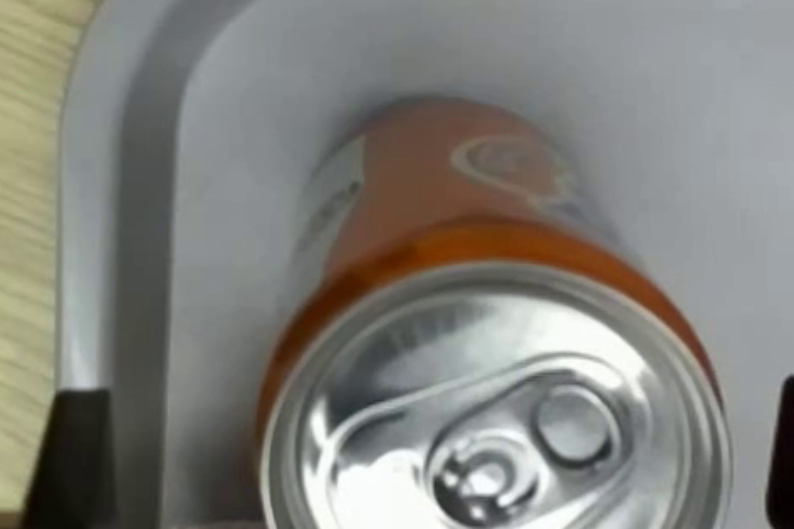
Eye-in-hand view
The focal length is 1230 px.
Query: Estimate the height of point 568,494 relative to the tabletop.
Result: 10.6 cm
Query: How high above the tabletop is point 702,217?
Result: 0.0 cm
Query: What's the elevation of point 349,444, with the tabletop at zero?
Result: 10.5 cm
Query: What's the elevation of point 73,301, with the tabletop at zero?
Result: 1.8 cm
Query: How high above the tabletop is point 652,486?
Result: 10.5 cm
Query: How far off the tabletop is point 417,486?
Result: 10.6 cm
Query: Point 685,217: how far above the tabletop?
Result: 0.0 cm
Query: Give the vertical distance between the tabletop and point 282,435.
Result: 10.4 cm
